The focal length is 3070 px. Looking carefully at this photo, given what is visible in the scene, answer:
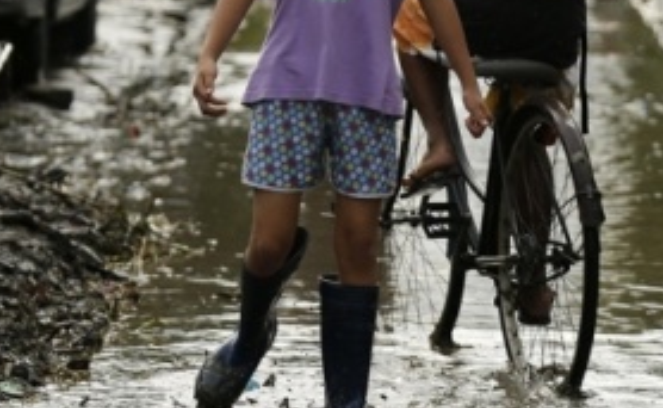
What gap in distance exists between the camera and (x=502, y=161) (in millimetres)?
8377

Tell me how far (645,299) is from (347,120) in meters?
2.27

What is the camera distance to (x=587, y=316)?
7.81 meters

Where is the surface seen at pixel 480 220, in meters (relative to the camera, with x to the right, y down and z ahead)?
(0.44, 0.05, 9.04)

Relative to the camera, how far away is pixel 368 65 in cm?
740

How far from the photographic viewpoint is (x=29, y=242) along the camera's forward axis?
958 cm

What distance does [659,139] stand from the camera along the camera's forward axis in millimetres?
13179

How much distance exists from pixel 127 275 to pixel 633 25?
8655 millimetres

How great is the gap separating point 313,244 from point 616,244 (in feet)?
3.39

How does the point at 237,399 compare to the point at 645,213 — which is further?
the point at 645,213

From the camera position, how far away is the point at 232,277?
386 inches

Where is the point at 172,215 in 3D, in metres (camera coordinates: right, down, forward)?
(-0.57, 0.04, 11.08)

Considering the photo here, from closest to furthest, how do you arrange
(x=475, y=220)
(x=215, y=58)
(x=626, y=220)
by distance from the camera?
(x=215, y=58), (x=475, y=220), (x=626, y=220)

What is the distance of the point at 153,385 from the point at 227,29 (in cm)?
114

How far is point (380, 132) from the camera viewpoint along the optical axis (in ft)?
24.5

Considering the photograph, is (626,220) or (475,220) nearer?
(475,220)

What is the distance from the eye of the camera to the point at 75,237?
10005 mm

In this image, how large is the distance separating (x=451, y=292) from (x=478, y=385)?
1.77ft

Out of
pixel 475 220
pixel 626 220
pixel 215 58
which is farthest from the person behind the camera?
pixel 626 220

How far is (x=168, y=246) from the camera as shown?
34.1ft

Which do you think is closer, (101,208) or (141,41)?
(101,208)

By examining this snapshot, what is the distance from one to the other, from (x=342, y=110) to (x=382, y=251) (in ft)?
9.01

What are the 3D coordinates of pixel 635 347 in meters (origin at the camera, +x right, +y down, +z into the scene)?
(0.85, 0.40, 8.65)
